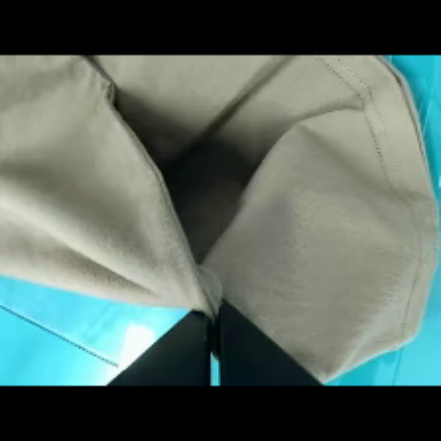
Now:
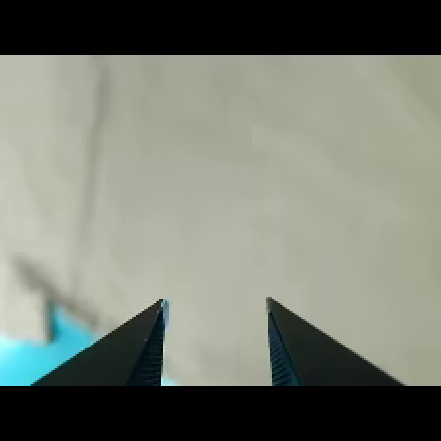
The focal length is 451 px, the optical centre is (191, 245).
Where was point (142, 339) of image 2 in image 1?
on the gripper
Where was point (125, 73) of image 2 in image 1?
out of view
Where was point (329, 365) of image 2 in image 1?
on the gripper
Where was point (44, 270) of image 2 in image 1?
out of view
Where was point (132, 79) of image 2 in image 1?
out of view
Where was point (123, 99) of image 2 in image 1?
out of view
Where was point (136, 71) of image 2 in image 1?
out of view
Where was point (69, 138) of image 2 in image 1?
out of view
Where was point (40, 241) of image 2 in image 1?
out of view
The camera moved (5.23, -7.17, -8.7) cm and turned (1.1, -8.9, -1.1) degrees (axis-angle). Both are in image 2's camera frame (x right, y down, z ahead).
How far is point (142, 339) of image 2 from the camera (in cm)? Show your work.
Match in image 1: it moves with the camera, so can't triangulate
Estimated depth ≈ 13.0 cm
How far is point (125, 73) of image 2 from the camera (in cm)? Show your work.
Match in image 1: out of view, so can't triangulate
Estimated depth ≈ 35.4 cm
